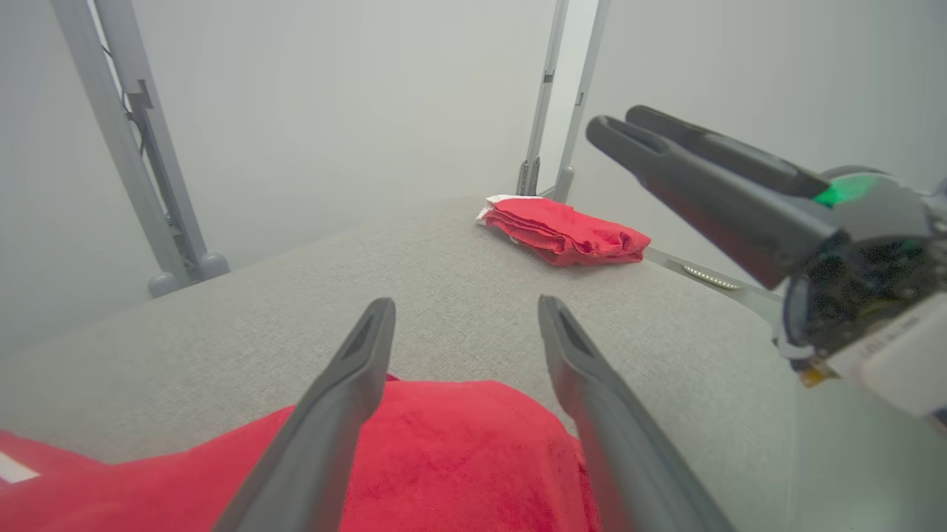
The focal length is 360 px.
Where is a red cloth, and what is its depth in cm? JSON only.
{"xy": [573, 239], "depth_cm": 37.2}
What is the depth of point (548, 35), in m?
0.974
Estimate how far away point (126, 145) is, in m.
0.444
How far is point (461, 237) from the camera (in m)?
0.440
